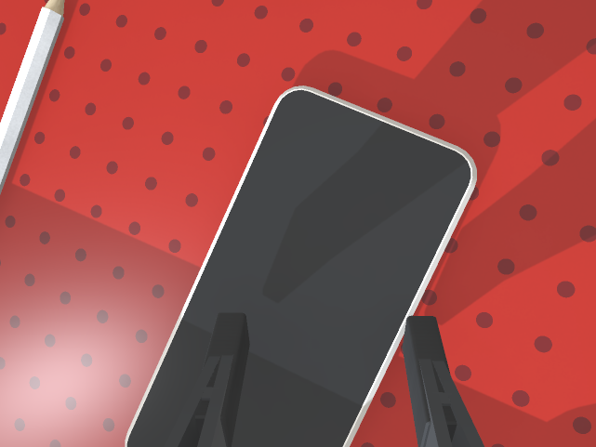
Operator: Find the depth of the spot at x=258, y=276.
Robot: Roughly 15.7 cm.
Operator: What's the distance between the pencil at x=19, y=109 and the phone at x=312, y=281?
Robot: Roughly 13.8 cm.
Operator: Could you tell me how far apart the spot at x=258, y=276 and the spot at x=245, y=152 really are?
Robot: Roughly 4.6 cm.
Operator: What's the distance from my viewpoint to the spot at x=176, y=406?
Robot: Roughly 16.3 cm.
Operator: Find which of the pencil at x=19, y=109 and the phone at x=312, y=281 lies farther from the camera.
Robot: The pencil.
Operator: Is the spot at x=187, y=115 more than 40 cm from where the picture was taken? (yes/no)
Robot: No.
